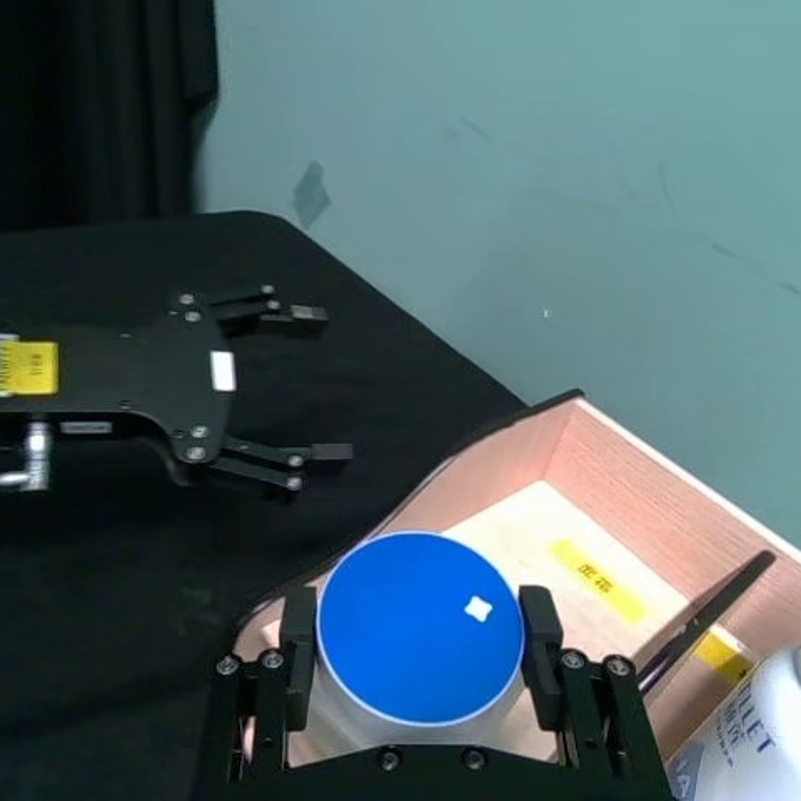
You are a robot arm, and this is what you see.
Question: Would you mind estimating how wide the blue lid is? (Unit: cm) Return JSON.
Answer: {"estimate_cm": 4.6}

